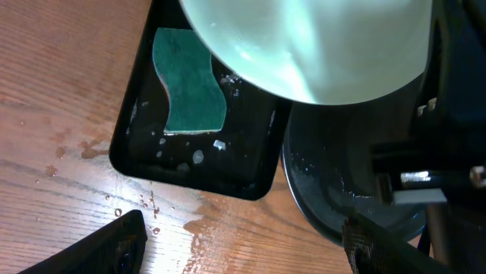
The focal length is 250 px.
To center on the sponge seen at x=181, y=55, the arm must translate left.
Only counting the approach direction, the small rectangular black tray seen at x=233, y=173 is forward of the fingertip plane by 0.203 metres.
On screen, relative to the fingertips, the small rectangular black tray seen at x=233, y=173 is higher.
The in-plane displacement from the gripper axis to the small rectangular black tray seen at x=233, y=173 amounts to 0.015 metres to the left and 0.116 metres down.
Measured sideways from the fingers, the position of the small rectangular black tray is 0.015 metres to the left.
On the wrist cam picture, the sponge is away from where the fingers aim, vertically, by 0.033 metres up.
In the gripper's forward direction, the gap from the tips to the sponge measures 0.218 metres.
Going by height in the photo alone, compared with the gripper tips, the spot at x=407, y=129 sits higher.
